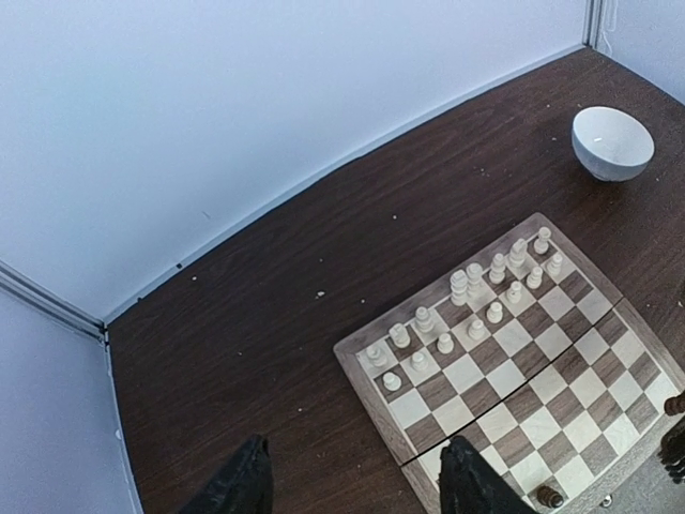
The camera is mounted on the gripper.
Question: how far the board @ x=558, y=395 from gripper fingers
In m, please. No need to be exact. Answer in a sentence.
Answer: Distance from the claw tips to the board @ x=558, y=395 is estimated at 0.28 m.

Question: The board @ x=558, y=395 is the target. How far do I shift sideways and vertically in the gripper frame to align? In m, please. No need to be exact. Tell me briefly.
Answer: Shift 0.19 m to the right and 0.14 m down.

